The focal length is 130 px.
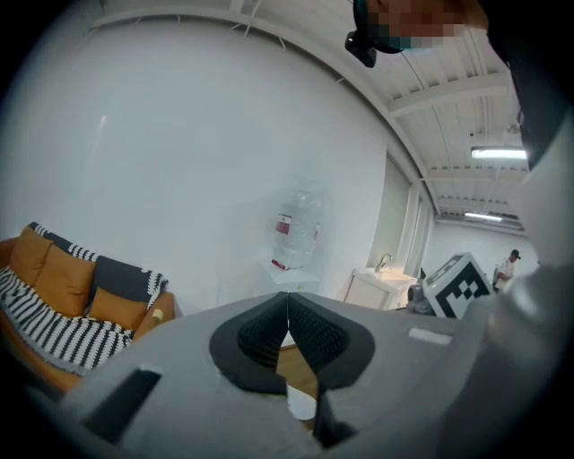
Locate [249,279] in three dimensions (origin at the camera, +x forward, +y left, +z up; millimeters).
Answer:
(869, 257, -355)

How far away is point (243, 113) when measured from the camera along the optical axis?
0.708 metres

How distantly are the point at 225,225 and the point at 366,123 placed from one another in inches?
72.45

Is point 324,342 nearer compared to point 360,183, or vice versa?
point 324,342

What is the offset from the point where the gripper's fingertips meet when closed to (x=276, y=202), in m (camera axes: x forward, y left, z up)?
(0.775, 0.081, 0.218)

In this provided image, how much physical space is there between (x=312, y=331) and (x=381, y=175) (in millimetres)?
1935

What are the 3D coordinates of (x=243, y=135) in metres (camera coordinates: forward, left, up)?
(0.735, 0.277, 0.573)

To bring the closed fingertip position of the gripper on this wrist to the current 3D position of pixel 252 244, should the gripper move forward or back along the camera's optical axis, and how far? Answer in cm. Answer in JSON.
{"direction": "forward", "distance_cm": 73.9}

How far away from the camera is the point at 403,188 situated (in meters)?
2.205

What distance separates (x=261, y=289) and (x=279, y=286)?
198 mm

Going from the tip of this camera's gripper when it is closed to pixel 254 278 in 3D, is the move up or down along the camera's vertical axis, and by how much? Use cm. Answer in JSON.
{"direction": "down", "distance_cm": 29.8}

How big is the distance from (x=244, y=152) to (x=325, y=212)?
737mm

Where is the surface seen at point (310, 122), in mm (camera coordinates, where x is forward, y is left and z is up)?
(920, -184, 838)

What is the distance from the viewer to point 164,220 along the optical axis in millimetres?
609

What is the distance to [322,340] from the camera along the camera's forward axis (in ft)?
0.203

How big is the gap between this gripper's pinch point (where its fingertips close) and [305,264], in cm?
79.0

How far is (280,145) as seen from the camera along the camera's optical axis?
0.844 meters

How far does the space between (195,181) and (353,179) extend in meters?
1.294

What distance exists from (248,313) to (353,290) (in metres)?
1.568

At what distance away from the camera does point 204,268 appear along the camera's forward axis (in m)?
0.735

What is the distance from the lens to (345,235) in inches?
48.12

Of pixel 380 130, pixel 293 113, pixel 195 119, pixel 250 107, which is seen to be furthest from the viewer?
pixel 380 130

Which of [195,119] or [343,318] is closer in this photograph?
[343,318]

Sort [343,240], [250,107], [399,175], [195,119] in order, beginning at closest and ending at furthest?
[195,119]
[250,107]
[343,240]
[399,175]

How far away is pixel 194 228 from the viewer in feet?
2.262

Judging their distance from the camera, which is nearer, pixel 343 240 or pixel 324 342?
pixel 324 342

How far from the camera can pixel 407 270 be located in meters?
2.619
